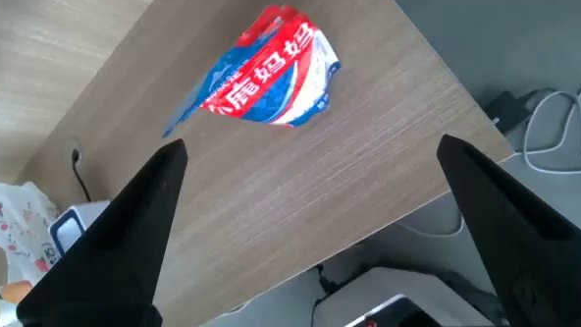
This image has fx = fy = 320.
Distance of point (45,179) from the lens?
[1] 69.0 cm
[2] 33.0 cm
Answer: [1] 69.0 cm
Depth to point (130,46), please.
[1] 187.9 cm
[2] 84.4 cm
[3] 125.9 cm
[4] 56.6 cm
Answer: [4] 56.6 cm
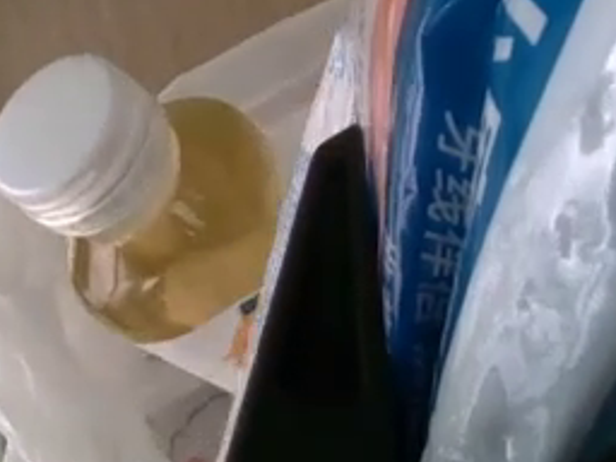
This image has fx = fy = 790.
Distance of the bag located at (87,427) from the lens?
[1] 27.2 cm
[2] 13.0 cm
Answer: [1] 27.2 cm
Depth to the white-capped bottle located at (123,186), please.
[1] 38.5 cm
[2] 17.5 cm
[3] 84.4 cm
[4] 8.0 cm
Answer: [2] 17.5 cm
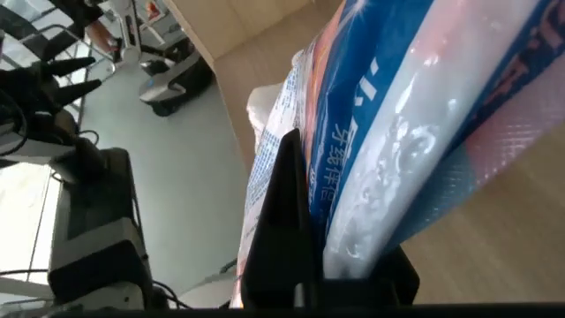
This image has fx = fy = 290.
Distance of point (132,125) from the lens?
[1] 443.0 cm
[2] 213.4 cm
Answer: [2] 213.4 cm
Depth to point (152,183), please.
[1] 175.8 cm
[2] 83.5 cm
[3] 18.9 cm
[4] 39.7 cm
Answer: [1] 175.8 cm
